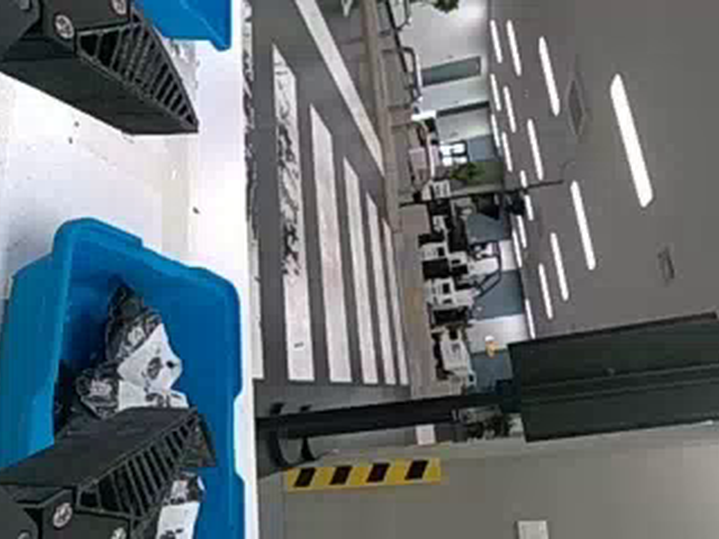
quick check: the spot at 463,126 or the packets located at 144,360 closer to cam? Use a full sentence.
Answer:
Of the packets located at 144,360 and the spot at 463,126, the one nearer the lens is the packets located at 144,360.
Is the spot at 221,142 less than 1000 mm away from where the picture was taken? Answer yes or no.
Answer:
yes
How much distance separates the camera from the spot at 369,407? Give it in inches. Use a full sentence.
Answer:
Measured from the camera, the spot at 369,407 is 67.4 in away.
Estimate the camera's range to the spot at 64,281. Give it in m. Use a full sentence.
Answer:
The camera is separated from the spot at 64,281 by 0.323 m.
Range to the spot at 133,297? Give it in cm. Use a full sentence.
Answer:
The spot at 133,297 appears at a camera distance of 43.9 cm.
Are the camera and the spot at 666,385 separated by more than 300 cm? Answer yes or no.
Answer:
no
